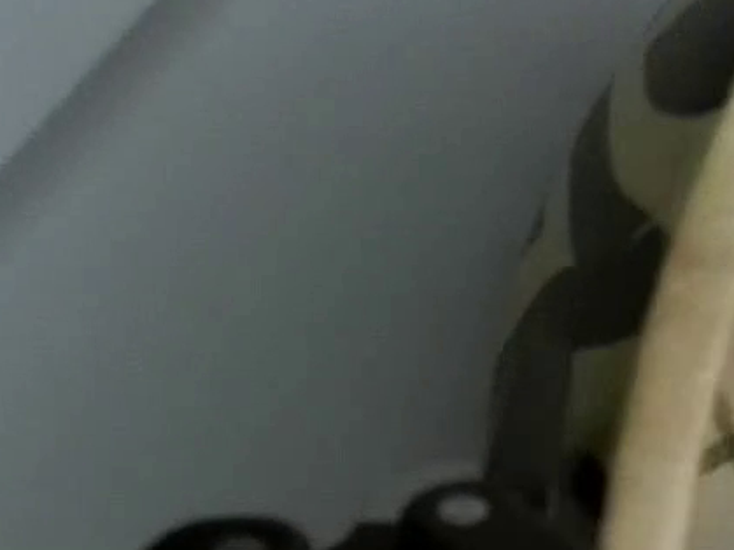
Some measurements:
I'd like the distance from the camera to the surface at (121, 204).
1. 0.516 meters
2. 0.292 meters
2. 0.292 meters
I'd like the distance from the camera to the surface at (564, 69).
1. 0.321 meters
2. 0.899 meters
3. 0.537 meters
1. 0.321 meters
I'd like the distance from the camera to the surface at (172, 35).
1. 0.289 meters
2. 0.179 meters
1. 0.289 meters
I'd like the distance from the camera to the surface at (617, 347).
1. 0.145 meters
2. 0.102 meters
1. 0.145 meters
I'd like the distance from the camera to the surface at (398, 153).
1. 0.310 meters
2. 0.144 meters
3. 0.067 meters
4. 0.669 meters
1. 0.310 meters
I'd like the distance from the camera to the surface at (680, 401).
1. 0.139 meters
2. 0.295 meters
1. 0.139 meters
